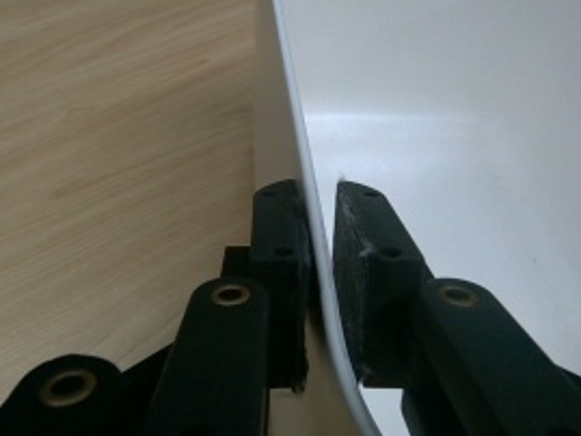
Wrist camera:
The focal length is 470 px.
**Question:** Camera distance of the surface at <417, 329>? Give it in cm. Digits only.
**Answer:** 7.3

**Question:** For the log: distance between the surface at <469, 67> and the surface at <57, 48>? Give it in cm. Digits only.
**Answer:** 29.1

**Question:** What distance is the surface at <201, 421> from the camera at? Give it in cm. Digits only.
**Answer:** 5.2

**Question:** Tell me the distance between the camera and the surface at <258, 355>. Give it in cm. Digits only.
**Answer:** 6.1

**Question:** Give me the range from the camera to the surface at <57, 48>. Give it in cm. Digits only.
**Answer:** 33.9

**Question:** How far from the camera would you say the surface at <469, 67> is? Give it in cm. Digits only.
**Answer:** 29.4

